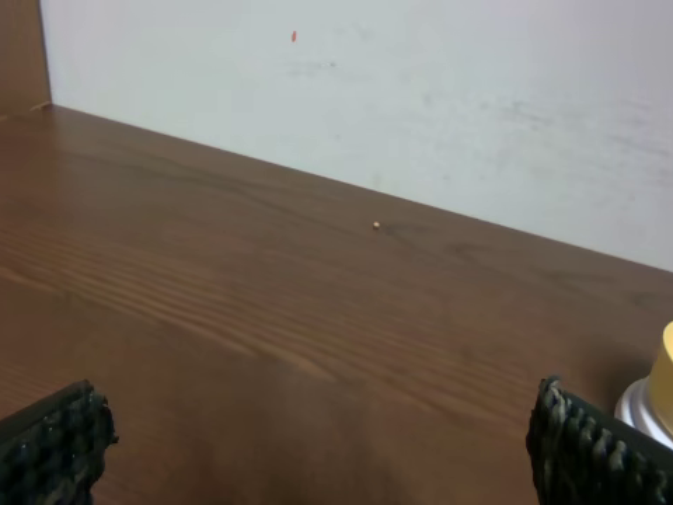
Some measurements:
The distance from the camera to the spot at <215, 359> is 12 inches.
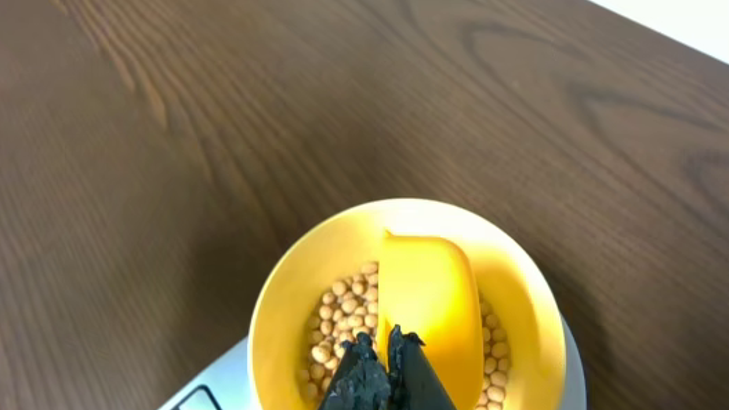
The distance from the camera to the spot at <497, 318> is 8 inches.
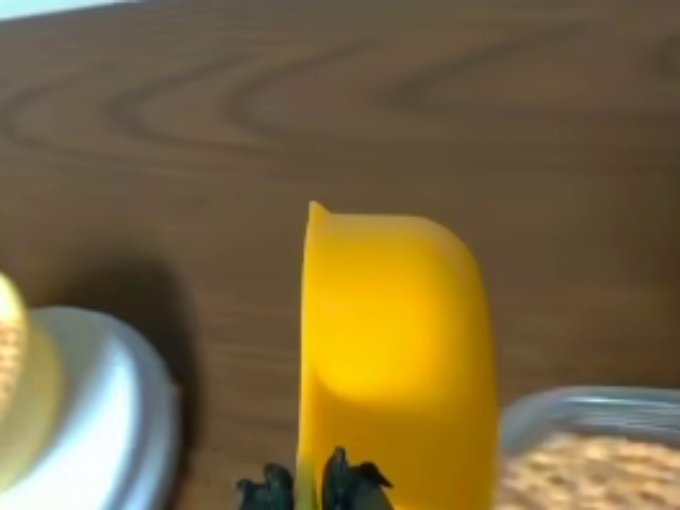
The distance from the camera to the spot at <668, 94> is 16 inches.
